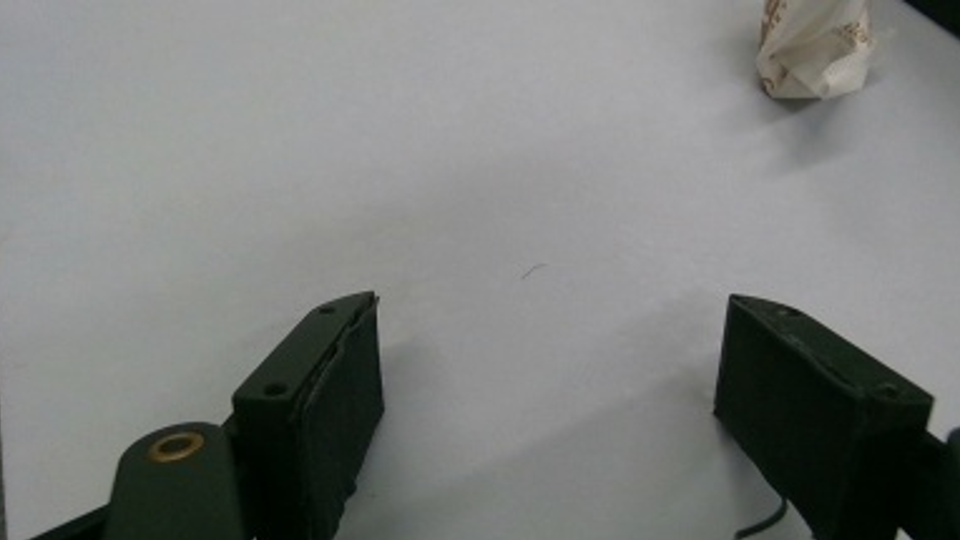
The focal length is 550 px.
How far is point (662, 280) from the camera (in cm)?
11.9
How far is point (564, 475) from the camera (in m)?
0.10
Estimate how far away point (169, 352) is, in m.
0.11
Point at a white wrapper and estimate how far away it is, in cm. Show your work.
Pixel: (815, 56)
Endpoints: (762, 48), (873, 48)
Apparent size = 873 - 762 = 111 px
Real size ≈ 2.5 cm
Distance = focal length × real size / apparent size = 550 × 2.5 / 111 = 12.4 cm
